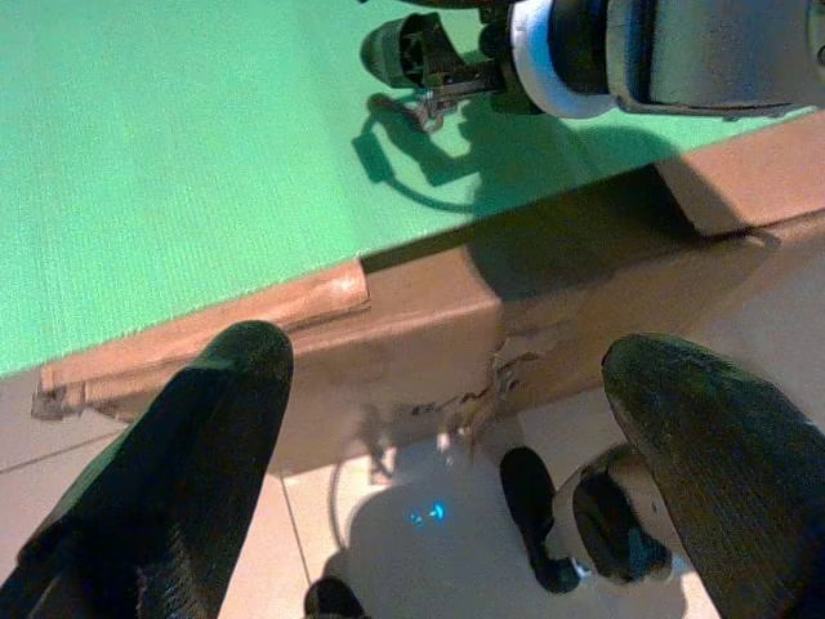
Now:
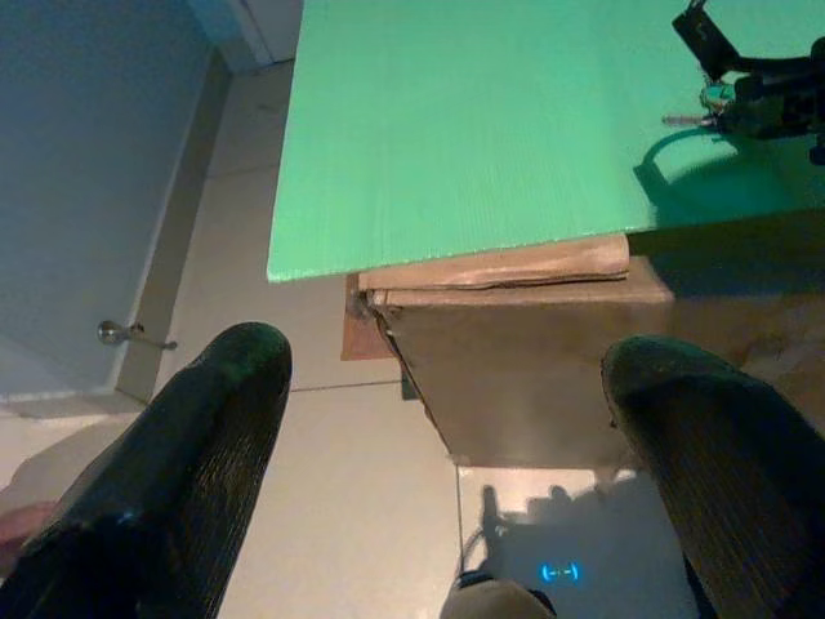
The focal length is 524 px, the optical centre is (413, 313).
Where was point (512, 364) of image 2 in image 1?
hidden
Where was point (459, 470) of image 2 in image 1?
[284, 480]
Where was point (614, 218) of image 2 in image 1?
[345, 239]
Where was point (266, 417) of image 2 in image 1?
on the gripper
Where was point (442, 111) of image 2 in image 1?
[122, 127]
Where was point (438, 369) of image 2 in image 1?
hidden
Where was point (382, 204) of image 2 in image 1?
[55, 268]
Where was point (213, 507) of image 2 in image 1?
on the gripper
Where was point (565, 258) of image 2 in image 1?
[297, 301]
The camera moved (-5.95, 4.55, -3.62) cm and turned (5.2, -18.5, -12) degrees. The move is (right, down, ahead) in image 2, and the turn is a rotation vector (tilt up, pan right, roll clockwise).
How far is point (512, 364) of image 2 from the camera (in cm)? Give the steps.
Same point in image 1: hidden, so can't triangulate
Depth by eye ~ 37.8 cm
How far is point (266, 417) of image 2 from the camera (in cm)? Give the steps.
Same point in image 1: it moves with the camera, so can't triangulate
Depth by eye ~ 8.7 cm
